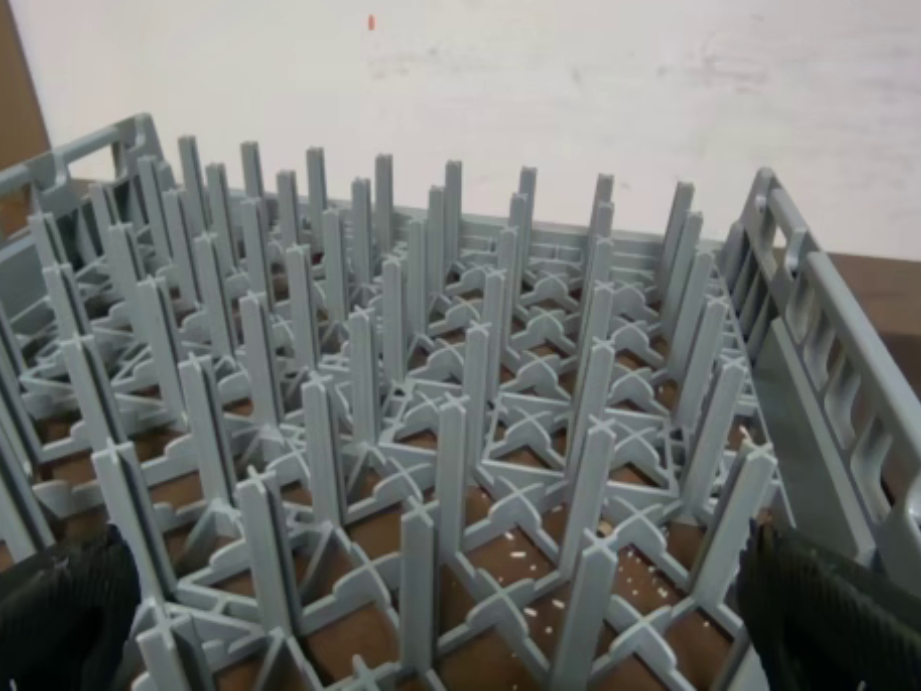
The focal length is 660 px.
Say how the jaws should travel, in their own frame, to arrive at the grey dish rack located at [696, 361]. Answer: right by 13.5 centimeters; down by 8.8 centimeters; forward by 22.0 centimeters
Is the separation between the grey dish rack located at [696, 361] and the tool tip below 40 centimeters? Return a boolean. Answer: true
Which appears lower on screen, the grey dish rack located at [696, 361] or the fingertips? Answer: the fingertips
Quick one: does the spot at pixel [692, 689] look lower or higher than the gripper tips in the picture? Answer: lower
